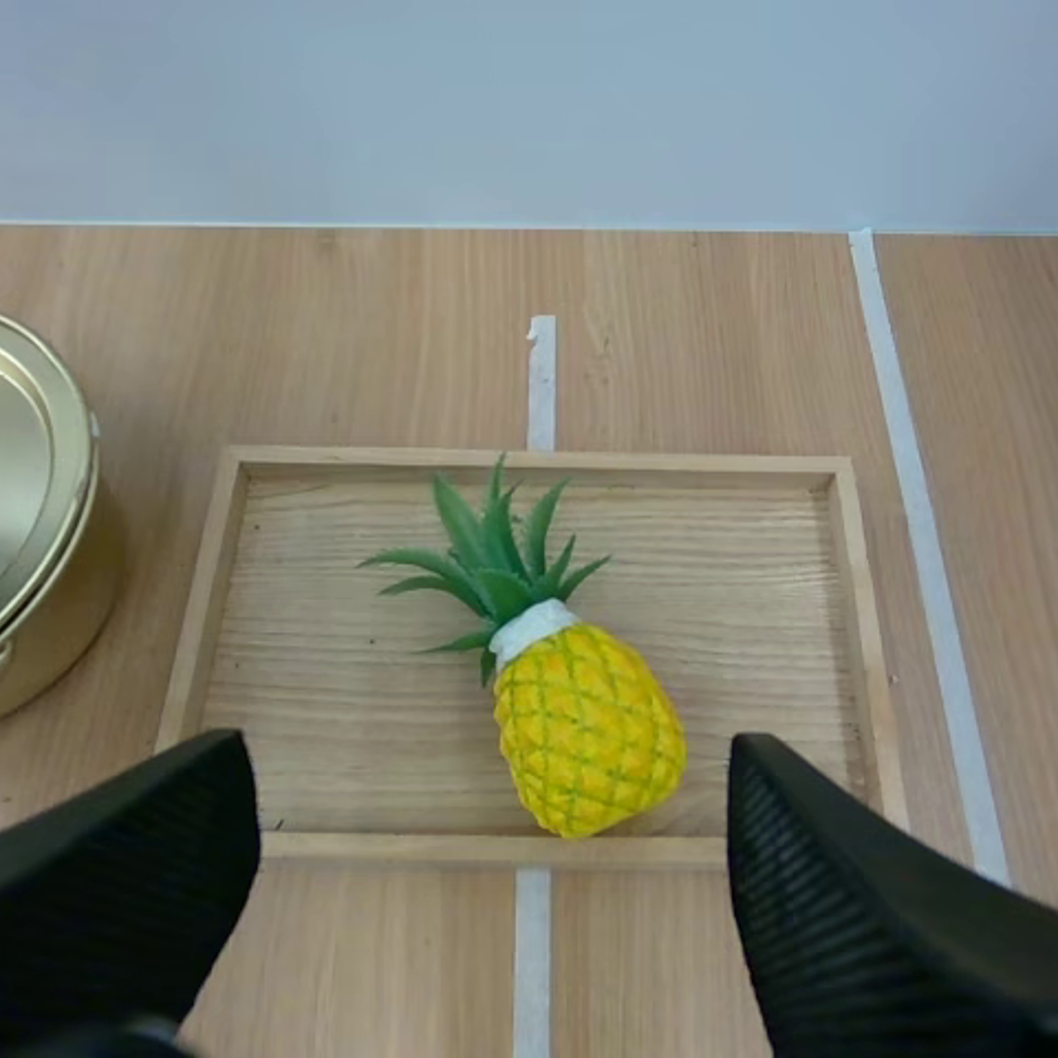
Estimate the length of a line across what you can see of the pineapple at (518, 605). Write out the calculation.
Physical size ~ 13.2 cm
Endpoints: (434, 479), (652, 805)
Size in pixels = sqrt((652 - 434)**2 + (805 - 479)**2) = 392 px
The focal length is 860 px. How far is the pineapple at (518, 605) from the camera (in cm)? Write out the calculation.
Depth = focal length * physical size / size in pixels = 860 * 13.2 / 392 = 29.0 cm
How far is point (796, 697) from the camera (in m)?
0.329
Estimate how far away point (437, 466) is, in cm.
35.5
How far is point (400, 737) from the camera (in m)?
0.318
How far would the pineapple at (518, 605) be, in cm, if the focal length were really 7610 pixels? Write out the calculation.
Depth = focal length * physical size / size in pixels = 7610 * 13.2 / 392 = 256.3 cm
